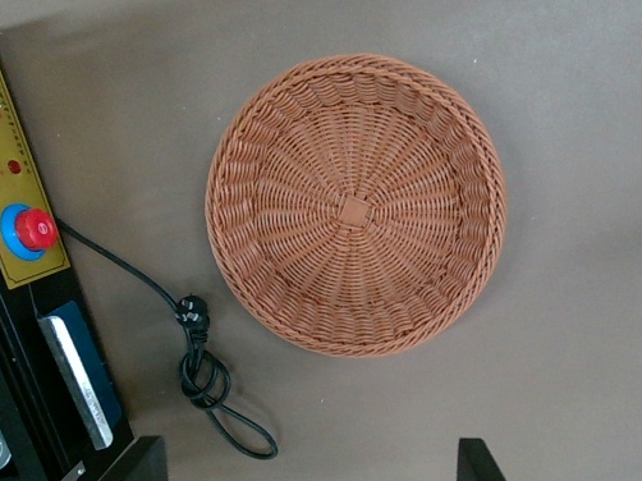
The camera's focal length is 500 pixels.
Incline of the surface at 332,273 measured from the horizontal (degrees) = 2 deg
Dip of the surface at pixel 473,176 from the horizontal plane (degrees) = 63 deg
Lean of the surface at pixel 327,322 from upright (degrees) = 35 deg
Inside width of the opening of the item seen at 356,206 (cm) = 27 cm
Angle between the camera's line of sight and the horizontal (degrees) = 77 deg
